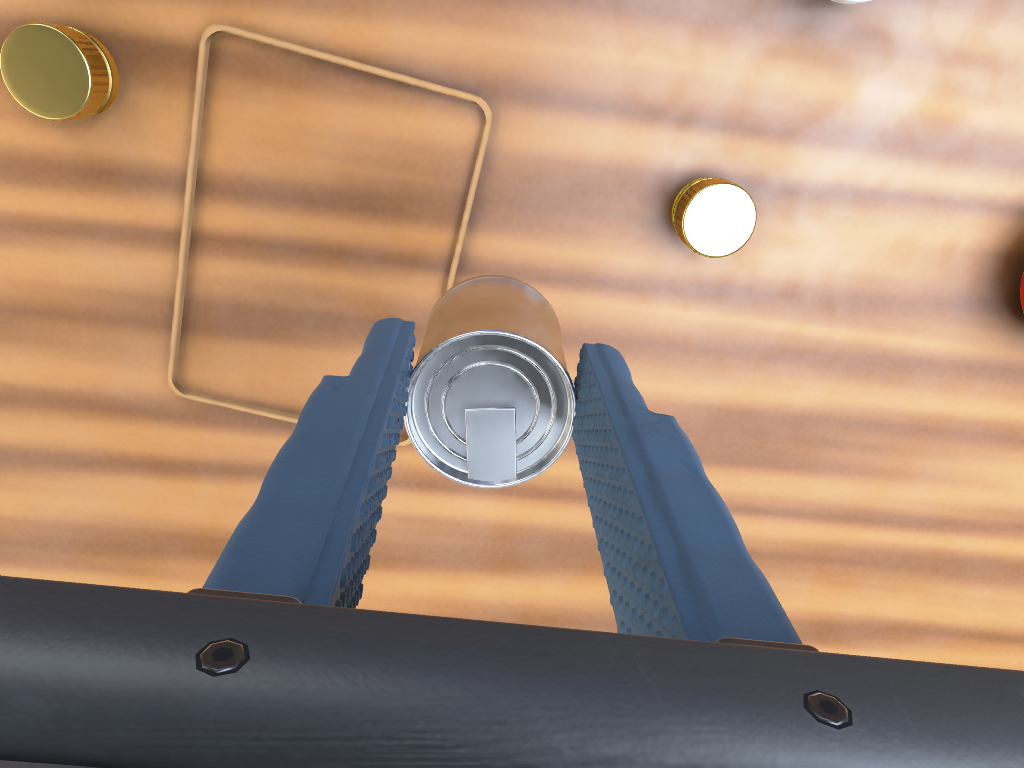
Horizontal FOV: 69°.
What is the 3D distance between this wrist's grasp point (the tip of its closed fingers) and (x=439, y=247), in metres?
0.165

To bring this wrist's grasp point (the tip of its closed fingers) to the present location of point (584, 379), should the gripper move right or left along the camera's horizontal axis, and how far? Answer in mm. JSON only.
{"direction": "right", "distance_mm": 24}

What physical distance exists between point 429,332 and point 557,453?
0.178 ft

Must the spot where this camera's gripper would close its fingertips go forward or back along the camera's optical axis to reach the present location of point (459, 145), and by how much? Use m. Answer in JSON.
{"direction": "forward", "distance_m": 0.132}

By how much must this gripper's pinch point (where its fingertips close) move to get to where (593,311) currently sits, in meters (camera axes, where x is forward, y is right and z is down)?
(0.163, 0.046, -0.033)

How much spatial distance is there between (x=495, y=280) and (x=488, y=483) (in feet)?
0.232

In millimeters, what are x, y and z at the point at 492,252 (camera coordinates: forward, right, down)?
(359, -9, -64)

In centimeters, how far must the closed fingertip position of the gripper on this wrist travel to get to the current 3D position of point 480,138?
17.1

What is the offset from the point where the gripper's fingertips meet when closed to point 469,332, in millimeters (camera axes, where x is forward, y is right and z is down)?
(-15, -6, -10)

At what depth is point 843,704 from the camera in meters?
0.074

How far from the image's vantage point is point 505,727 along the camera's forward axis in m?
0.065

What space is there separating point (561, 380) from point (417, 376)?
0.039 meters

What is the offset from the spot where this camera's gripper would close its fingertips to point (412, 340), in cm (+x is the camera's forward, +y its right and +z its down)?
(-1.4, -2.1, -0.8)

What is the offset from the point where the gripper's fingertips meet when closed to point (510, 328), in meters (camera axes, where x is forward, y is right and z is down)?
(-0.010, 0.005, -0.011)

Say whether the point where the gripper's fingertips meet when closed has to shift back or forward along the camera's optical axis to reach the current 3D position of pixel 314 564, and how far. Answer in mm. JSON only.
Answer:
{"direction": "back", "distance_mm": 109}

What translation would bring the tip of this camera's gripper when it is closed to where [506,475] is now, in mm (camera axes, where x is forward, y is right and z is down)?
(3, 3, 30)

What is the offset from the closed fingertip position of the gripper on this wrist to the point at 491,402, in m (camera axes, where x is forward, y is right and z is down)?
(-0.004, -0.001, 0.009)

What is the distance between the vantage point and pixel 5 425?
1.282ft

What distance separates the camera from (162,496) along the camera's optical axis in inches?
16.08

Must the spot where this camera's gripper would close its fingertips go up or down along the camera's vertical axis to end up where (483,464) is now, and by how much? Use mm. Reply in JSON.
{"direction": "down", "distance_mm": 26}
